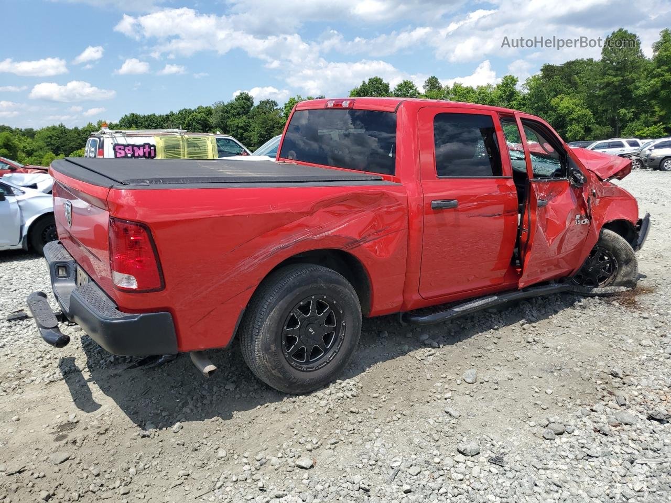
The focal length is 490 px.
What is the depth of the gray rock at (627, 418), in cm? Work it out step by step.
Edge pixels: (615, 415), (636, 421)
Actual size ≈ 15.0 cm
Size in pixels = √((636 − 615)² + (421 − 415)²) = 22 px
Distance = focal length × actual size ÷ size in pixels = 490 × 15.0 ÷ 22 = 334.1 cm
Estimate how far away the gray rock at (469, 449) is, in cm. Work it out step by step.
Edge pixels: (457, 448), (479, 448)
Actual size ≈ 13.6 cm
Size in pixels = 479 − 457 = 22 px
Distance = focal length × actual size ÷ size in pixels = 490 × 13.6 ÷ 22 = 302.9 cm
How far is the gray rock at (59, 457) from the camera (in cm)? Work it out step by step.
Edge pixels: (49, 460), (69, 455)
Actual size ≈ 12.3 cm
Size in pixels = √((69 − 49)² + (460 − 455)²) = 21 px
Distance = focal length × actual size ÷ size in pixels = 490 × 12.3 ÷ 21 = 287.0 cm
